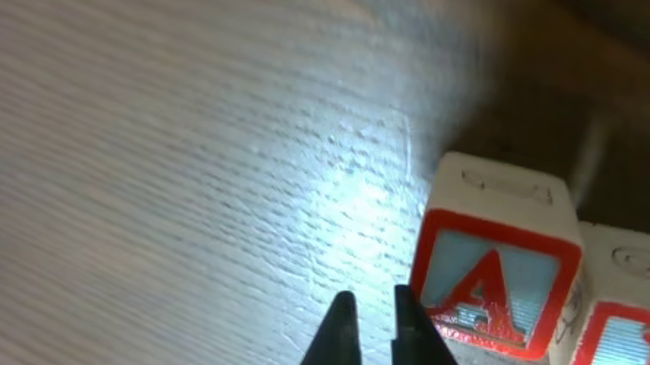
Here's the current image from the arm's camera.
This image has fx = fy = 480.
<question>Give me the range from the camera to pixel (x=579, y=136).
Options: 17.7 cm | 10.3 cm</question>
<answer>10.3 cm</answer>
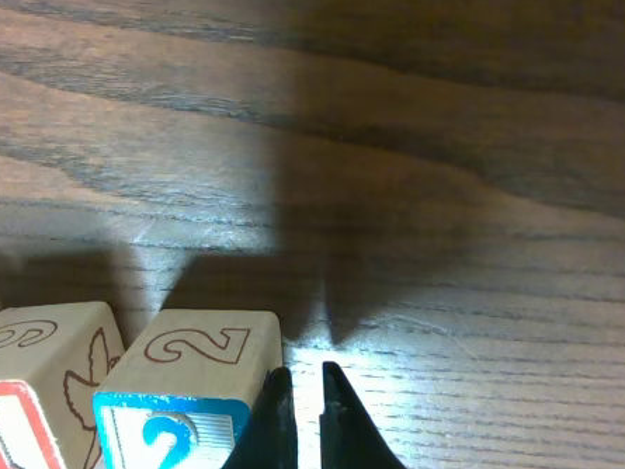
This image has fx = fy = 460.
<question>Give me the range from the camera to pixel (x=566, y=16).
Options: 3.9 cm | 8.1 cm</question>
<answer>8.1 cm</answer>
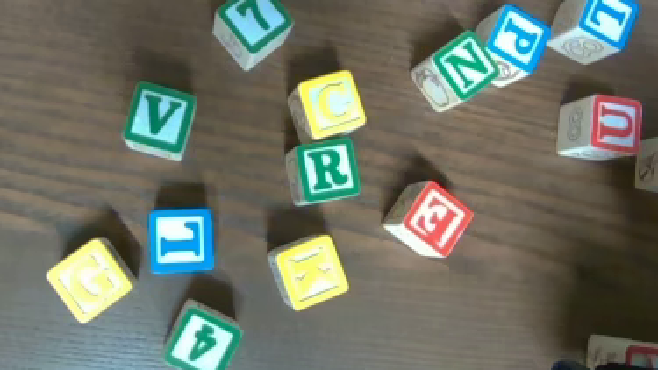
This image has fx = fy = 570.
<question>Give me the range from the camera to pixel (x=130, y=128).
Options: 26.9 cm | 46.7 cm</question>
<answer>26.9 cm</answer>
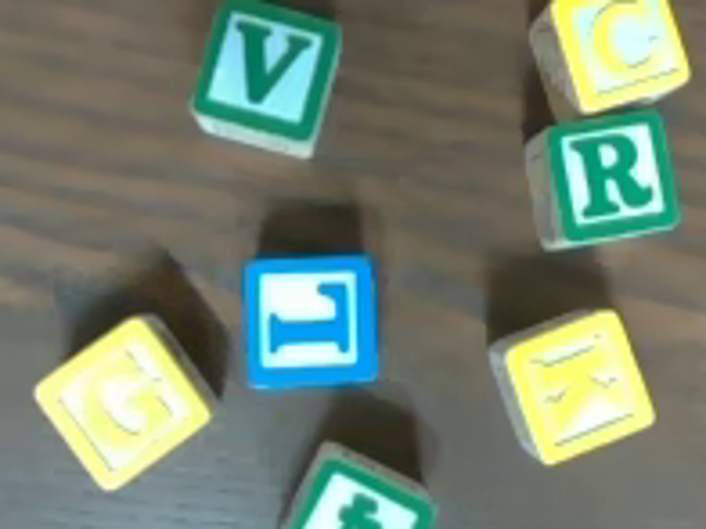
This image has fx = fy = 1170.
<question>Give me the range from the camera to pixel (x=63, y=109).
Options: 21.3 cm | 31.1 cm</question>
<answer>31.1 cm</answer>
